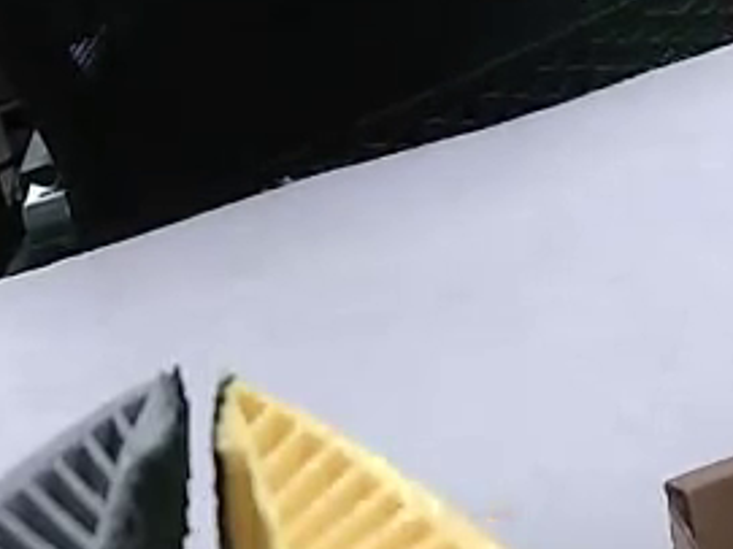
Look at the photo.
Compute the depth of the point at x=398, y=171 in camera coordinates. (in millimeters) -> 431mm.
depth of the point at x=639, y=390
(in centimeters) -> 32.9cm.
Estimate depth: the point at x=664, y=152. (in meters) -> 0.407m.
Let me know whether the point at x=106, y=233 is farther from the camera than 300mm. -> Yep.
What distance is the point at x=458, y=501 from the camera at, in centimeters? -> 31.2cm.
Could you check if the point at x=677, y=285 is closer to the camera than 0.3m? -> Nope.
